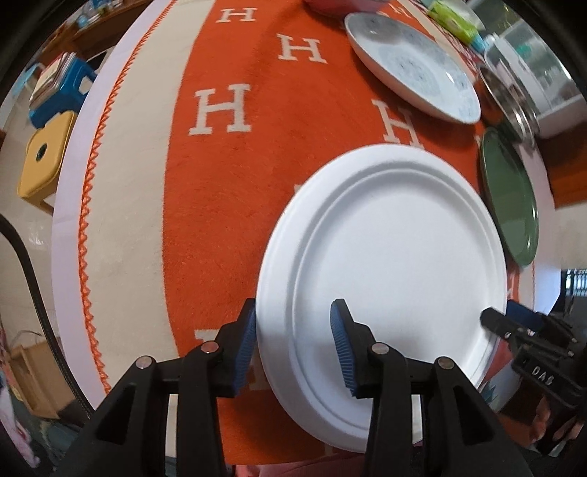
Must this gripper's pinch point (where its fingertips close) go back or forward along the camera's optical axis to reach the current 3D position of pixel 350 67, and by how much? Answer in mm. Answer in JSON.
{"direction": "forward", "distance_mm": 26}

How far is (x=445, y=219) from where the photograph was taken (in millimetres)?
149

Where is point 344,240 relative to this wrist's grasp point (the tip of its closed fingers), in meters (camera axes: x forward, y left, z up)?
(0.001, -0.031, 0.040)

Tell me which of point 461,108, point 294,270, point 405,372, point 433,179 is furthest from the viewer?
point 461,108

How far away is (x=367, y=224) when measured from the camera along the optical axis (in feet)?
0.445

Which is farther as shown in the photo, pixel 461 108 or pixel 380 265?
pixel 461 108

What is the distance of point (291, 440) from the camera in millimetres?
124

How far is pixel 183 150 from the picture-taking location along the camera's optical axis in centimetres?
12.9

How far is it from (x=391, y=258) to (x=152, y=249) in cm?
15.2

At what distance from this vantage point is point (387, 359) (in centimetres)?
6.9

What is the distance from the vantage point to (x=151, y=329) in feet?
0.385

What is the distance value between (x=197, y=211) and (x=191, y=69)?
0.134 metres

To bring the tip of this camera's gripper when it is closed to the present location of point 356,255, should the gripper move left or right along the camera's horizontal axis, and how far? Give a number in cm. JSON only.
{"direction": "right", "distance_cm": 3.9}

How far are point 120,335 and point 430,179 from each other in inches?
9.67

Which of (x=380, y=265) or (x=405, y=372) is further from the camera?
(x=380, y=265)

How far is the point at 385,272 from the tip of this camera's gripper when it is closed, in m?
0.063

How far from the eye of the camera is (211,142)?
0.132m

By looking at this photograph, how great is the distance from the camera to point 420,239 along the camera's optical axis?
0.144m

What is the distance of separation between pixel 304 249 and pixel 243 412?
0.384 feet

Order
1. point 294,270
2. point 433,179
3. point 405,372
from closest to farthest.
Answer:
point 405,372 → point 294,270 → point 433,179

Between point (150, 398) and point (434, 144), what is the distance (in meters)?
0.257

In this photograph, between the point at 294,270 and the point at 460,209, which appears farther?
the point at 460,209

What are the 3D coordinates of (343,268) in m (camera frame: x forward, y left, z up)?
(0.131, -0.030, -0.011)

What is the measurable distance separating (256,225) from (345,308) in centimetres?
6.9

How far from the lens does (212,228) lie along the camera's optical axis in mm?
129

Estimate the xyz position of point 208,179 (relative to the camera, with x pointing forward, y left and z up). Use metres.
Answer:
(0.130, 0.053, 0.043)

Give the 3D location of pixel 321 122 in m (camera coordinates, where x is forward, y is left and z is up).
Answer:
(0.145, -0.020, 0.092)
